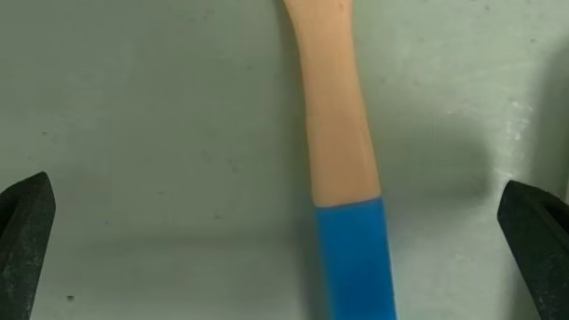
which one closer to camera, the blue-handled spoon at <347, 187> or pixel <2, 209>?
pixel <2, 209>
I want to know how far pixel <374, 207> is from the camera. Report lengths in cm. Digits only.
12.7
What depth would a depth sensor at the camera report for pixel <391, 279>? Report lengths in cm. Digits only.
13.1
